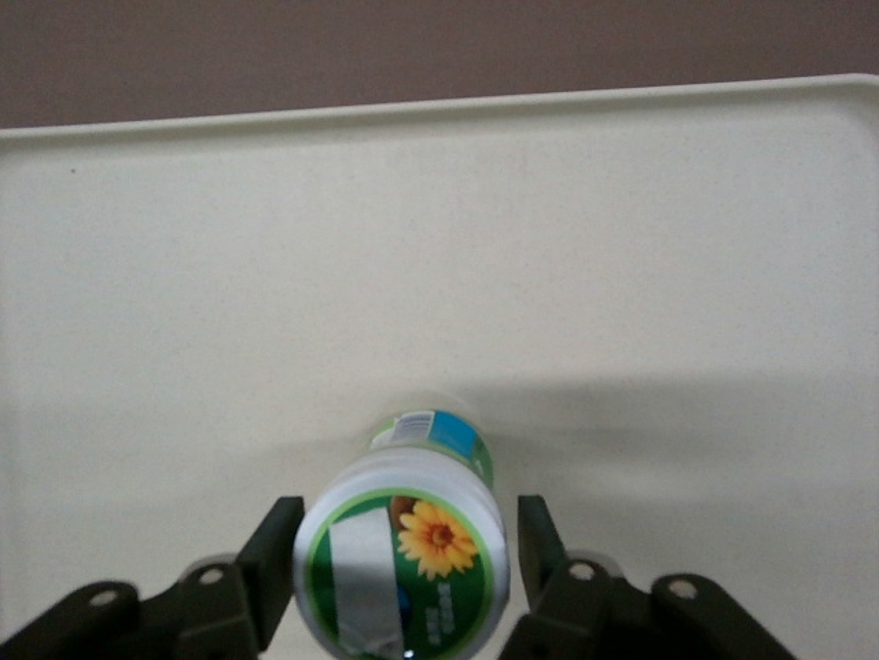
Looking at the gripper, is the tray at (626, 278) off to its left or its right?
right
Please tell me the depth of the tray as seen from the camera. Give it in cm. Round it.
21 cm
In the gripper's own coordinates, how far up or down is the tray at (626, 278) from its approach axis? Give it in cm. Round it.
up by 7 cm
